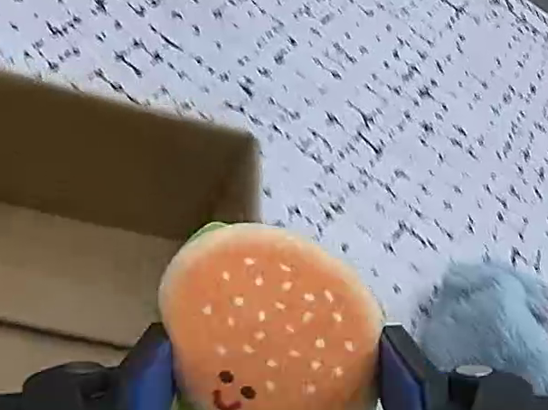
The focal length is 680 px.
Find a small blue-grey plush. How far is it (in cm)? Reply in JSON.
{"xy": [490, 312], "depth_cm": 33.2}
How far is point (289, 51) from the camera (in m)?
0.486
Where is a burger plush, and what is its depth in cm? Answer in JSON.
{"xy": [274, 329], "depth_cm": 13.0}
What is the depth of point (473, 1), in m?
0.648
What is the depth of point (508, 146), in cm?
51.6
